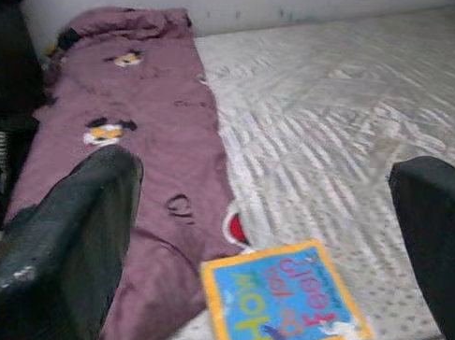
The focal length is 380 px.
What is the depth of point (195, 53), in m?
1.299
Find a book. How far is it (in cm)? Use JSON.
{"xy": [284, 305], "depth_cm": 49.5}
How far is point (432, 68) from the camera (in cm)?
113.9
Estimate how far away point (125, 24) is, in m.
1.379
